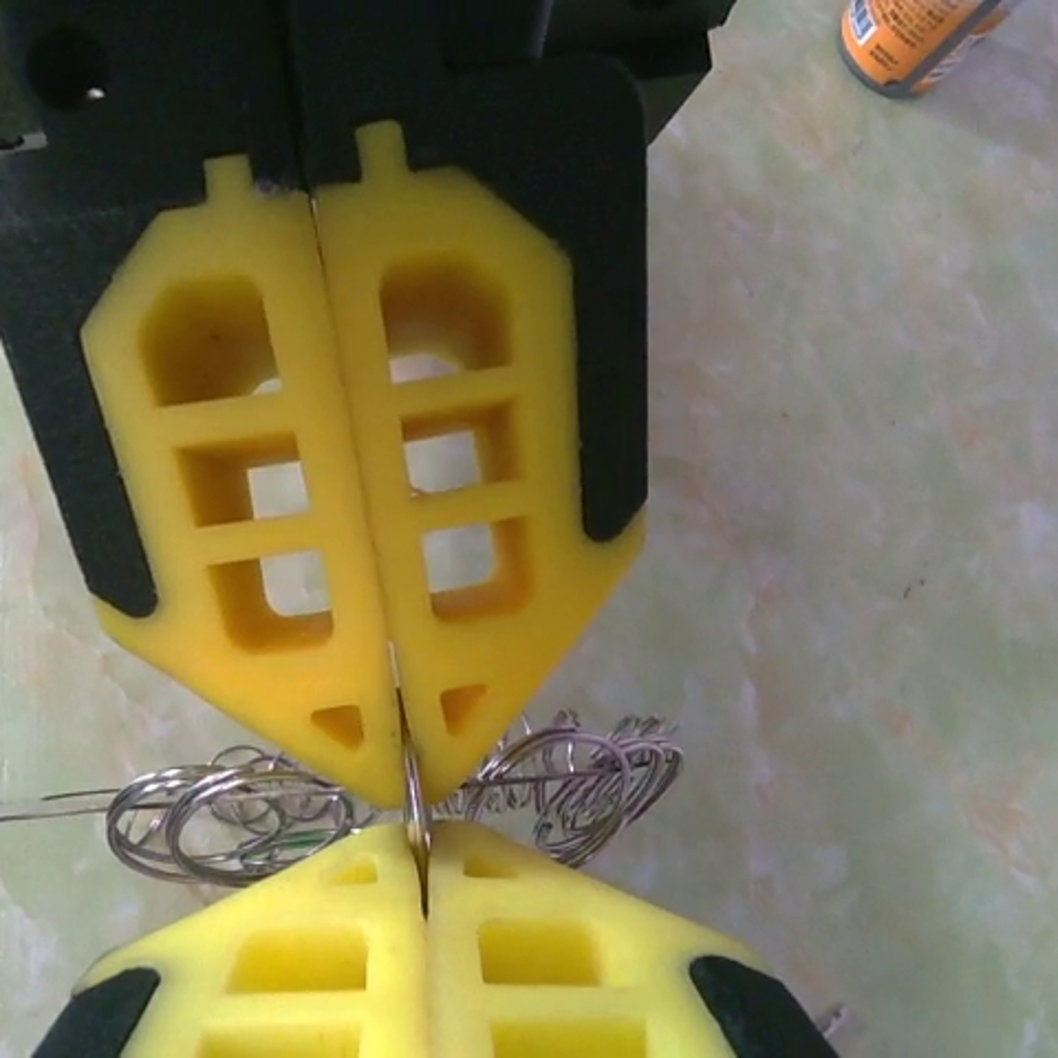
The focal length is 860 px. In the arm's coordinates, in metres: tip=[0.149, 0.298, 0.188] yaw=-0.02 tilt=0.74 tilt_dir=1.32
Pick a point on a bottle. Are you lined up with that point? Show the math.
Bottle: at (902, 45)
Spot straight below the gripper: (303, 815)
Error right in the image: about 0.239 m
Error up in the image: about 0.296 m
Image right, in the arm's axes = (cos(yaw), sin(yaw)) = (cos(-0.02), sin(-0.02)) = (1.000, -0.020)
Image up, in the arm's axes = (-sin(yaw), cos(yaw)) = (0.020, 1.000)
Move = error right * image right + error up * image up = 0.239 * (1.000, -0.020) + 0.296 * (0.020, 1.000) = (0.245, 0.291) m
Goal = tip + move = (0.149, 0.298) + (0.245, 0.291) = (0.394, 0.589) m
Distance to move = sqrt(0.245^2 + 0.291^2) = 0.380 m
Lined up (within 0.02 m)? 0.380 >= 0.02, so no
